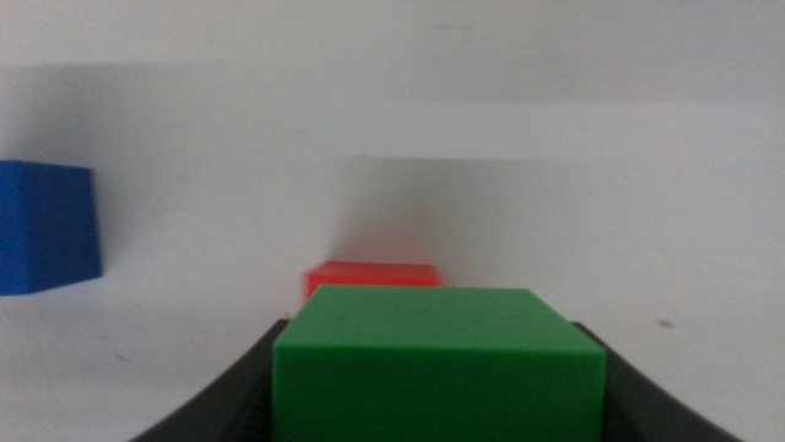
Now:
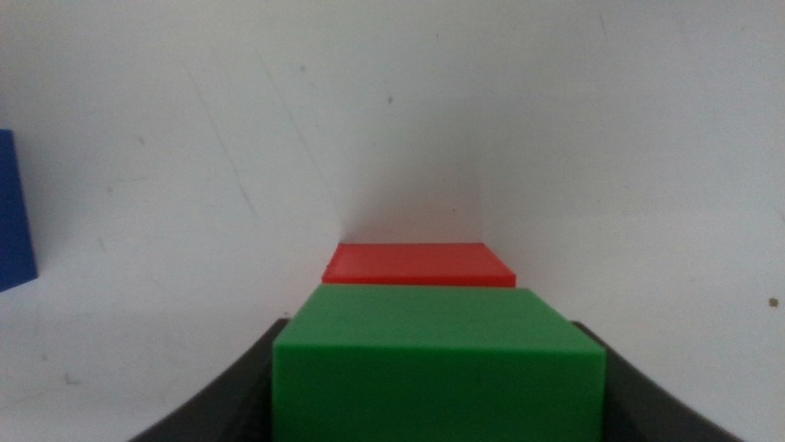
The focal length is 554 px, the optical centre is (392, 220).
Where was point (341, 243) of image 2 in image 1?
[325, 260]
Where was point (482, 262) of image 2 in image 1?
[428, 277]
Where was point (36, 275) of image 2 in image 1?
[102, 274]
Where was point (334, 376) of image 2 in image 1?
moved
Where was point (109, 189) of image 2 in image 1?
[159, 214]
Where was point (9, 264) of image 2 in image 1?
[84, 265]
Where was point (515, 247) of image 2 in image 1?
[458, 268]
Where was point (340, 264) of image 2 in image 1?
[325, 276]
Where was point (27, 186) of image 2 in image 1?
[101, 209]
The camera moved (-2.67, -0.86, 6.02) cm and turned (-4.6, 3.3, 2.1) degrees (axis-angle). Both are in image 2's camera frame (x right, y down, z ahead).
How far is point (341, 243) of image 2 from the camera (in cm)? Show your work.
In image 1: (325, 260)
Lens distortion: small
Corrected for the turn = (325, 260) rotated by (4.6, -3.3, -2.1) degrees = (293, 219)
Disparity in x = 293 - 341 = -48 px
Pixels from centre = 293 - 392 = -99 px
Depth = (focal length * move right - pixels from centre * move ahead) / disparity = (554 * (-2.67) - (-99) * 6.02) / (-48) = (-1479.18 - (-595.98)) / (-48) = -883.2 / (-48) = 18.4 cm
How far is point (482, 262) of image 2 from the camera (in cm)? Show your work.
In image 1: (428, 277)
Lens distortion: small
Corrected for the turn = (428, 277) rotated by (4.6, -3.3, -2.1) degrees = (397, 231)
Disparity in x = 397 - 482 = -85 px
Pixels from centre = 397 - 392 = 5 px
Depth = (focal length * move right - pixels from centre * move ahead) / disparity = (554 * (-2.67) - 5 * 6.02) / (-85) = (-1479.18 - 30.1) / (-85) = -1509.28 / (-85) = 17.8 cm
